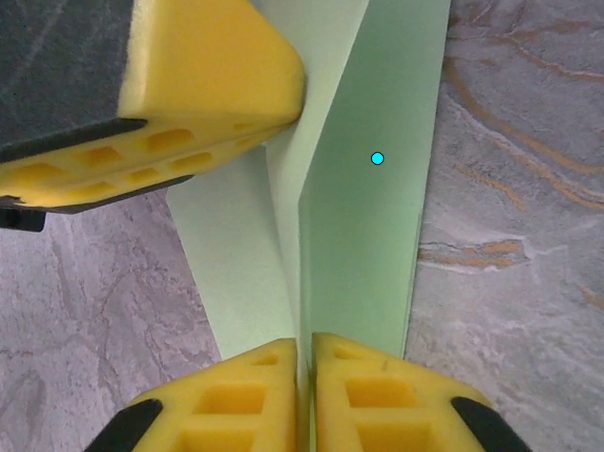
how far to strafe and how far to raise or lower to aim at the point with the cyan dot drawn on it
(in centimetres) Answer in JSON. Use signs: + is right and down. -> {"right_cm": 1.8, "down_cm": -3.7}
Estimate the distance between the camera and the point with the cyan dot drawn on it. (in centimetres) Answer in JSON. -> {"result_cm": 10.5}
